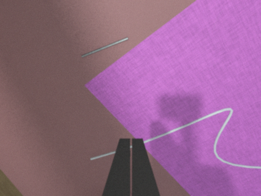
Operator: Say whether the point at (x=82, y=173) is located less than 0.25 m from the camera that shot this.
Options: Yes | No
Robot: No
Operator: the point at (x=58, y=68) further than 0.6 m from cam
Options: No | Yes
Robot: No
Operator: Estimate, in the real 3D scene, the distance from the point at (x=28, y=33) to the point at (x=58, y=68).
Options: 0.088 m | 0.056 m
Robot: 0.056 m
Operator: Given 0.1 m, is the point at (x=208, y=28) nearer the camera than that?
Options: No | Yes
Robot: No
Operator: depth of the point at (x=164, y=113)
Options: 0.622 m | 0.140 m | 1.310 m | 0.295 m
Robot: 0.295 m
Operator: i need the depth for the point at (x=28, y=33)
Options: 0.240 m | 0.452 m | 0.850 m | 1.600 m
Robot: 0.240 m
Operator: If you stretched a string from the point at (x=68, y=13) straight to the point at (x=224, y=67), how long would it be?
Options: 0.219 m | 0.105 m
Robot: 0.219 m
